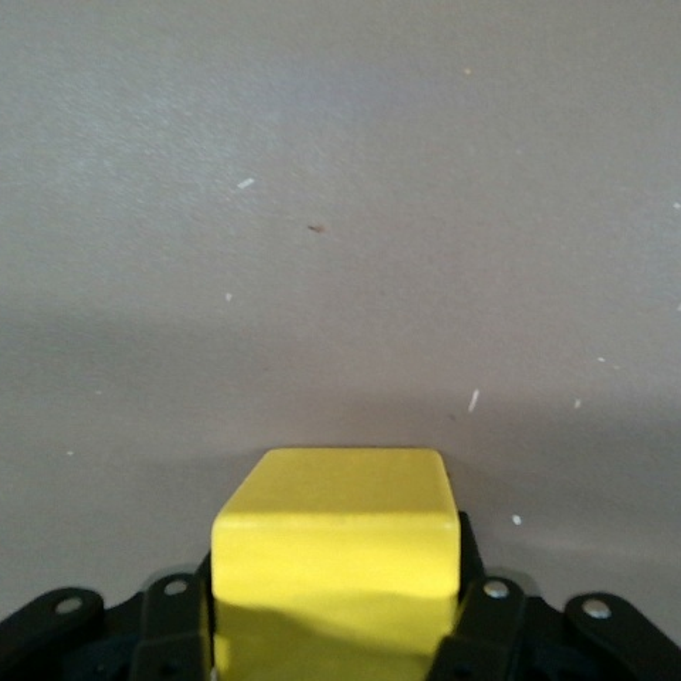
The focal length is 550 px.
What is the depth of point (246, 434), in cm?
15.7
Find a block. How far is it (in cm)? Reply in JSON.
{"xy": [335, 542], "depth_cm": 10.8}
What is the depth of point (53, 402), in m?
0.158
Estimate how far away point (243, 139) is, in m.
0.149
